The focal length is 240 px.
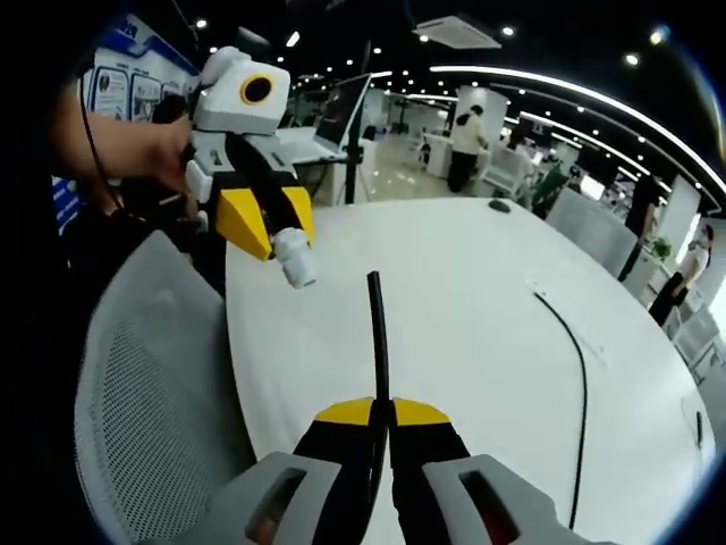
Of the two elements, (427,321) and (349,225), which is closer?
(427,321)

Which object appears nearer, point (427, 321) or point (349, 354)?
point (349, 354)

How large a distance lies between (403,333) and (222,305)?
0.29m

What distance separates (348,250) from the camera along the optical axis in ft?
1.59

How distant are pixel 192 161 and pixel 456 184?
154.54 inches

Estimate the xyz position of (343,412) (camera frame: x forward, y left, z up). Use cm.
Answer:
(8.4, 1.2, -5.1)

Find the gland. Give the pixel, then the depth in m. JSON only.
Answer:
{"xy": [293, 257], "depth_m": 0.120}

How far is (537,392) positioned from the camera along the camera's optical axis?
0.27 meters

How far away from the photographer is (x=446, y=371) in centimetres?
29.2

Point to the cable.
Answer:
[374, 329]

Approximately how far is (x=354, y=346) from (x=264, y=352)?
4.75 inches

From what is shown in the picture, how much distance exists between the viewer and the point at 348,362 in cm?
29.0

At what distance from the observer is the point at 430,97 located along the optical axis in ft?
15.44

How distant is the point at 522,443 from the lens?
0.21 metres

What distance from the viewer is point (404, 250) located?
50.9cm

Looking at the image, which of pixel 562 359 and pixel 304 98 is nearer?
pixel 562 359

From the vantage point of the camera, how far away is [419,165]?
431.1cm

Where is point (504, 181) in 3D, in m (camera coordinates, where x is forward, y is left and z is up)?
(2.506, -1.644, 1.273)

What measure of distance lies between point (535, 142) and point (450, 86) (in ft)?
11.38
